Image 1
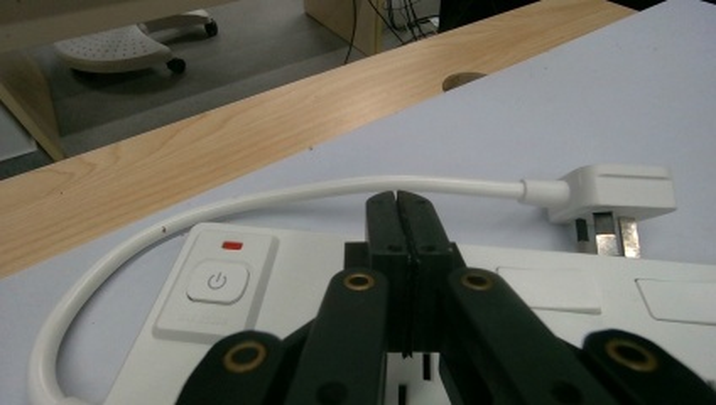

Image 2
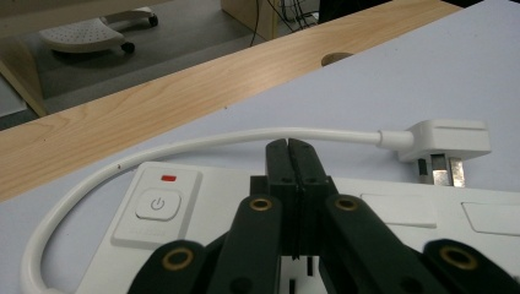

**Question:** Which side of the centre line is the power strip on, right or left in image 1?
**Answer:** Left.

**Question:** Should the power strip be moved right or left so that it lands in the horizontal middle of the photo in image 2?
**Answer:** Right.

